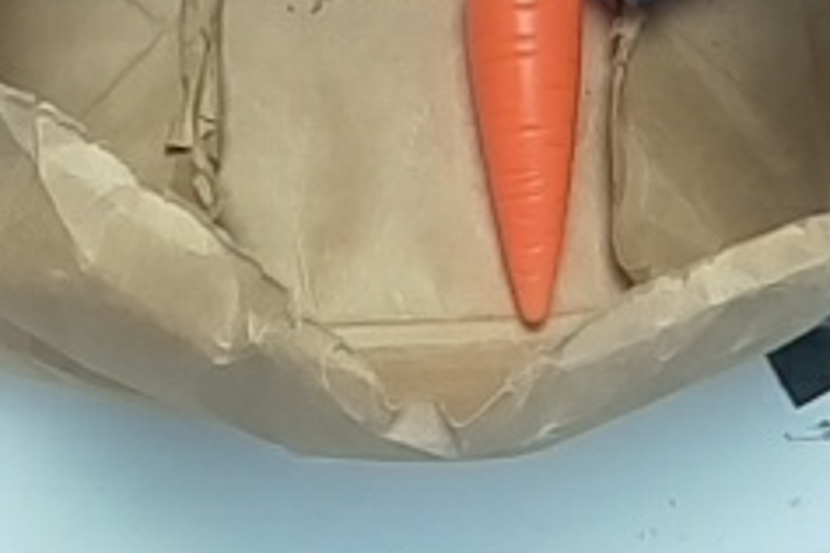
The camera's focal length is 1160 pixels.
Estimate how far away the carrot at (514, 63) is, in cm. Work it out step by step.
Real span ~ 2.8 cm
Endpoints: (468, 61), (584, 67)
Span in the image = sqrt((584 - 468)**2 + (67 - 61)**2) = 116 px
Distance = focal length * real span / span in the image = 1160 * 2.8 / 116 = 28.0 cm
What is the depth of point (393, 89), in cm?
29.7
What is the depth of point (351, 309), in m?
0.292
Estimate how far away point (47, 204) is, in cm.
17.5
